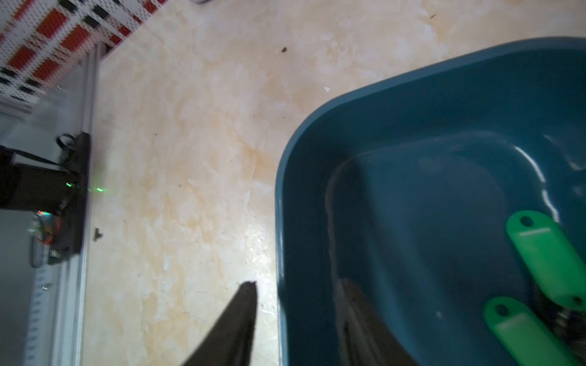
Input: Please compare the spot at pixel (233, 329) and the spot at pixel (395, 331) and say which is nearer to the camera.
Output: The spot at pixel (233, 329).
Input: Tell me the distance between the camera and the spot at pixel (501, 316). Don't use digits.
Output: Four inches.
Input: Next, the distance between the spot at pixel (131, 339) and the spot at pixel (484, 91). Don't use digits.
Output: Fifteen inches.
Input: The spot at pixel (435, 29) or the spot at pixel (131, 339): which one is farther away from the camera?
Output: The spot at pixel (131, 339).
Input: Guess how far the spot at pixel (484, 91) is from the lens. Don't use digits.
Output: Four inches.
